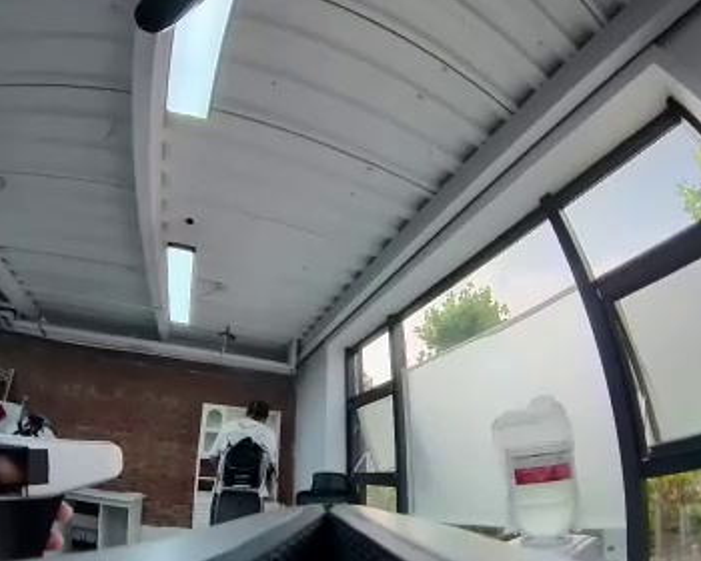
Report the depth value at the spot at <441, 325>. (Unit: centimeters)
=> Looks like 228.9 cm.
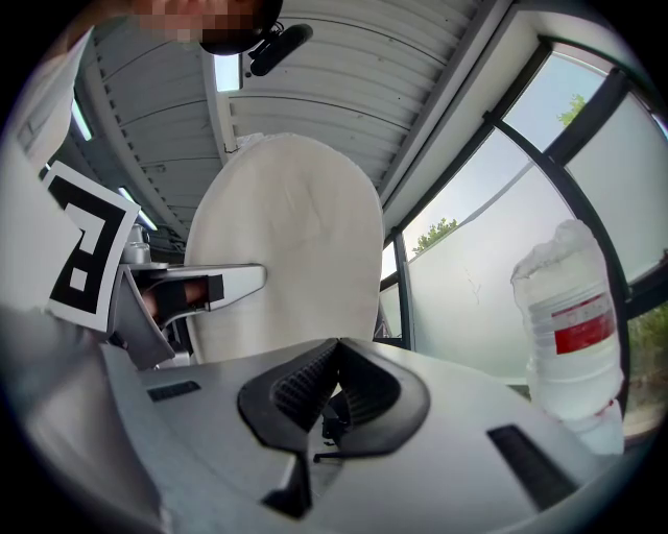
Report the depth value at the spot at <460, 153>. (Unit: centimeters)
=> Looks like 98.3 cm.
